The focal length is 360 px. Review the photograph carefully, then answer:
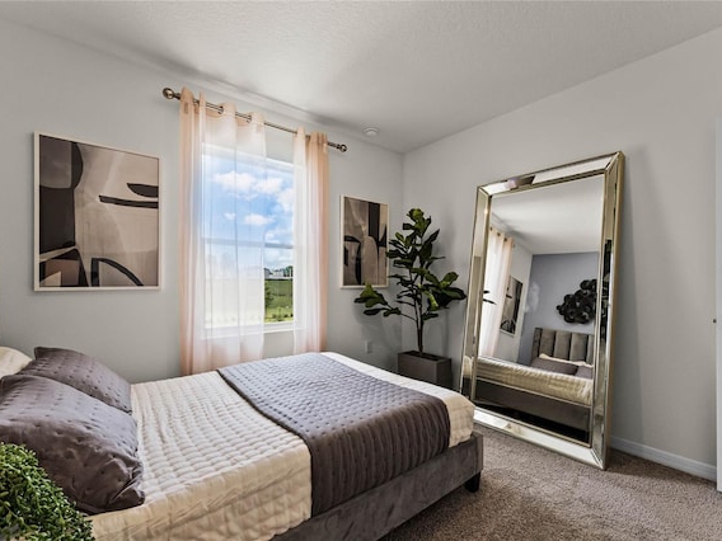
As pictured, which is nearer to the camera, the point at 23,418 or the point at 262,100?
the point at 23,418

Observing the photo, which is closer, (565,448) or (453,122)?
(565,448)

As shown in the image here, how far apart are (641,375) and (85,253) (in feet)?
12.0

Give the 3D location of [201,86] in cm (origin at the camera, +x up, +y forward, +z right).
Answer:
(138, 270, -120)

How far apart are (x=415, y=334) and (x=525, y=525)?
228cm

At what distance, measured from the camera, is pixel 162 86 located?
100 inches

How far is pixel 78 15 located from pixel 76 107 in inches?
19.8

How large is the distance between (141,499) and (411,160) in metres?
3.75

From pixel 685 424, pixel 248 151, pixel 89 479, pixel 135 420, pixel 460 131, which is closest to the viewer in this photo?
pixel 89 479

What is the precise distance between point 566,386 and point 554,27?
231cm

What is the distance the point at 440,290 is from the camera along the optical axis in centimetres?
333

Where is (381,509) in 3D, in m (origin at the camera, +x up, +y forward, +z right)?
(-1.02, 1.53, 0.09)

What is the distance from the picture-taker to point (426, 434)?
1739 mm

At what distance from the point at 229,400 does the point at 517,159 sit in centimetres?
286

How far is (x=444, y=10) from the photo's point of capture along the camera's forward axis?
1961 mm

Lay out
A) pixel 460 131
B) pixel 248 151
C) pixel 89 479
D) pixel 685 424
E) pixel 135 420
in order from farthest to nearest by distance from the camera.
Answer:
pixel 460 131 > pixel 248 151 > pixel 685 424 > pixel 135 420 > pixel 89 479

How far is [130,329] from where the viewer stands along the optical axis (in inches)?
94.5

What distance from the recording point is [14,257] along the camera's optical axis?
205cm

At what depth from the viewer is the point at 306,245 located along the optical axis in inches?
125

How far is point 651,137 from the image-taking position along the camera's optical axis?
2349 mm

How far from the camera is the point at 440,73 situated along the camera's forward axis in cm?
255

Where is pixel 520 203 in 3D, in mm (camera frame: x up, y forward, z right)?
(556, 2998, 1326)

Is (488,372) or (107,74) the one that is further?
(488,372)
